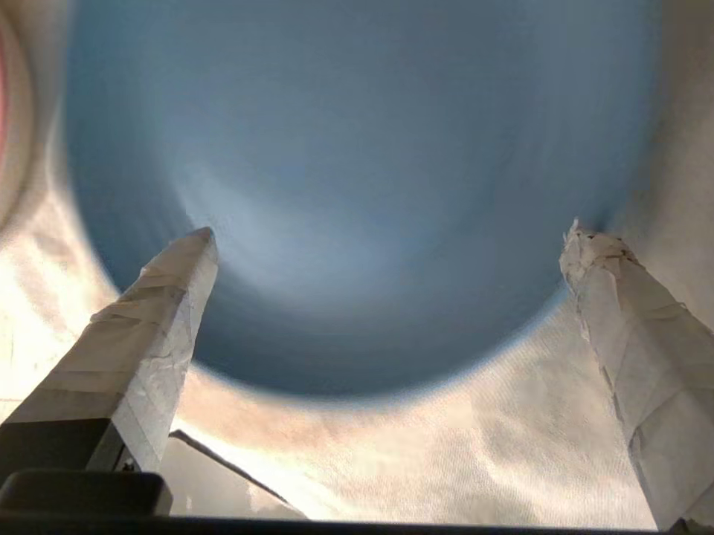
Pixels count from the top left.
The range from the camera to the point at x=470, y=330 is 14.2 centimetres.
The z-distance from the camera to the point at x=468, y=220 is 14.3 centimetres.
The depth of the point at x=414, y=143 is 14.9 centimetres.
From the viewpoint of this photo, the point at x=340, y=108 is 16.7 centimetres away.
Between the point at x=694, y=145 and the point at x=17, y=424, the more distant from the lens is the point at x=694, y=145.
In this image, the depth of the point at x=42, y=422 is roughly 6.9 centimetres.
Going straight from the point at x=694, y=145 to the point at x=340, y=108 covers 10.4 centimetres.
